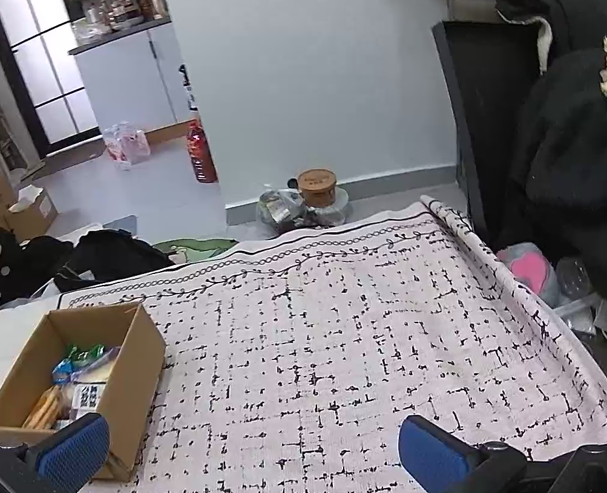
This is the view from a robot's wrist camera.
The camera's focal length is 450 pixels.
Tell me the distance between the camera and point (301, 361). (in cm) Leave out the unit.
=> 49.9
How far away from the viewer does point (325, 146) sit in cm? Leave out the unit.
=> 156.9
Estimate depth: point (203, 427). (in cm) Leave out the unit.
=> 44.1
Looking at this photo, what's the depth of point (5, 491) in cm? Leave out the unit.
=> 5.7
Does point (349, 228) appear deeper in the image than point (302, 155)? Yes or no?
=> No
Let me know the depth of point (368, 189). (in cm) Leave out the unit.
=> 165.2
